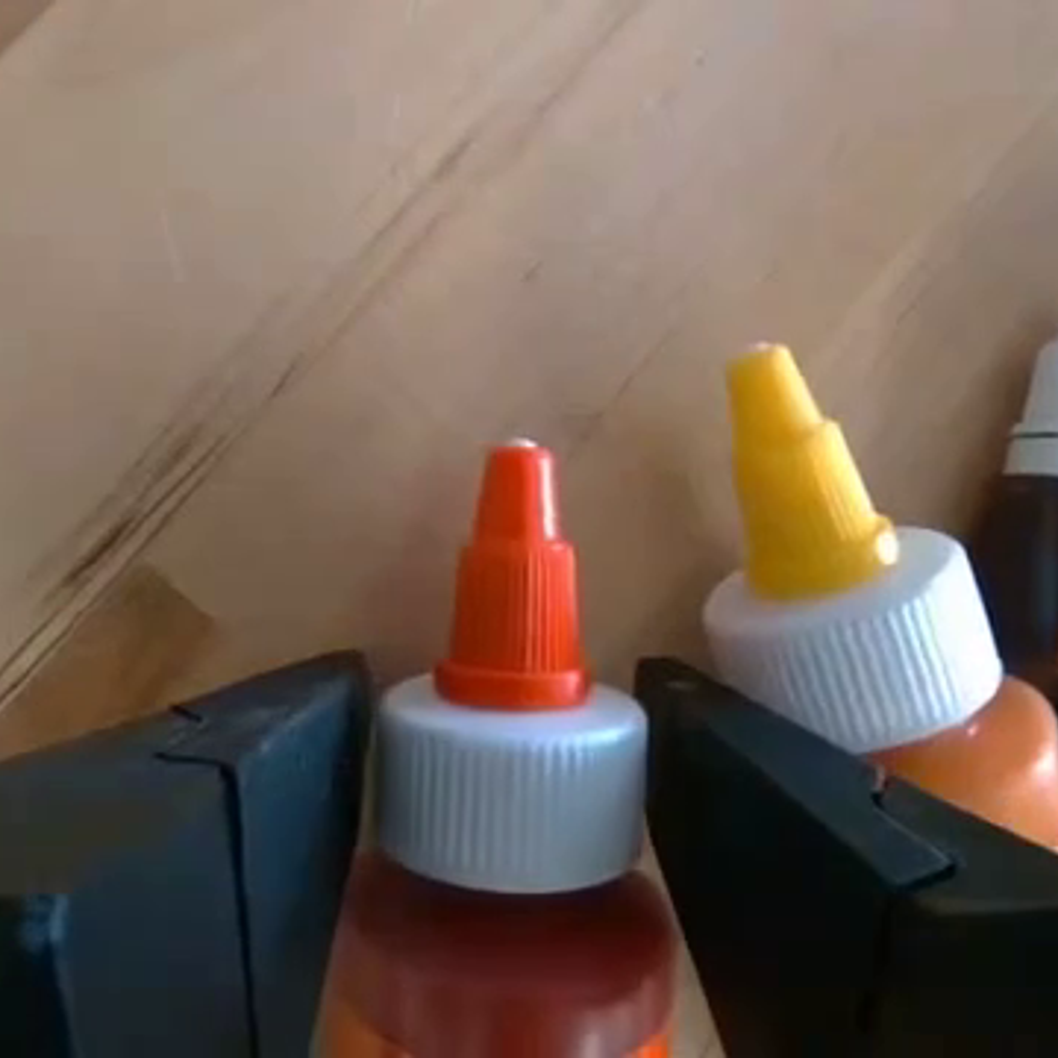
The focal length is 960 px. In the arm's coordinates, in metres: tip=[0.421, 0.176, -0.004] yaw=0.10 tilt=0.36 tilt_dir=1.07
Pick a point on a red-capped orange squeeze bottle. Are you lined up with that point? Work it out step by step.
Red-capped orange squeeze bottle: pixel (509, 809)
Going straight down, the gripper lands at: (512, 695)
Error right in the image ≈ -0.009 m
Error up in the image ≈ -0.003 m
Image right, in the arm's axes = (cos(yaw), sin(yaw)) = (cos(0.10), sin(0.10)) = (0.995, 0.100)
Image up, in the arm's axes = (-sin(yaw), cos(yaw)) = (-0.100, 0.995)
Move = error right × image right + error up × image up = -0.009 × (0.995, 0.100) + (-0.003) × (-0.100, 0.995) = (-0.009, -0.004) m
Goal = tip + move = (0.421, 0.176) + (-0.009, -0.004) = (0.412, 0.172) m
Length of the move = √((-0.009)² + (-0.004)²) = 0.010 m
Lined up (within 0.02 m)? 0.010 < 0.02, so yes
